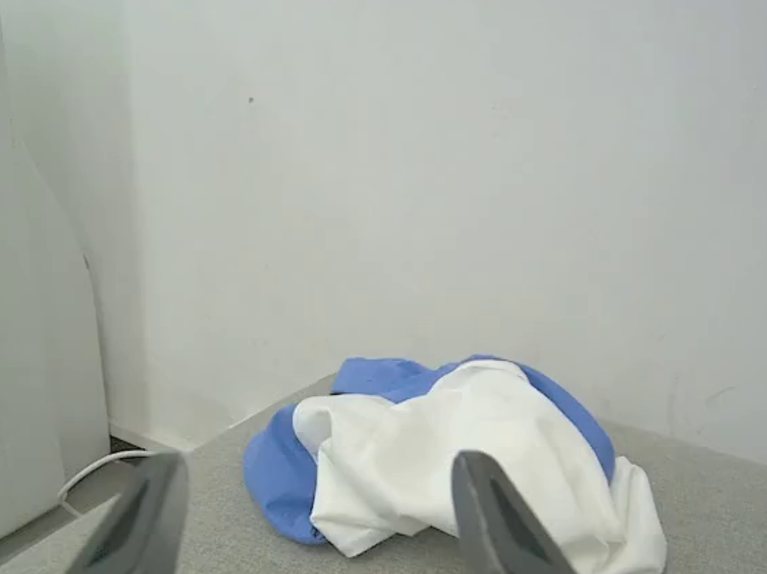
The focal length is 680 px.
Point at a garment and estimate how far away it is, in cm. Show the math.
Pixel: (350, 455)
Edges: (255, 437), (648, 483)
Span in pixels = sqrt((648 - 255)**2 + (483 - 437)**2) = 396 px
Physical span ~ 21.3 cm
Depth = focal length * physical span / span in pixels = 680 * 21.3 / 396 = 36.6 cm
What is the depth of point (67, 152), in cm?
99.1
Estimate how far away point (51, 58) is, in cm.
94.2
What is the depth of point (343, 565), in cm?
34.5
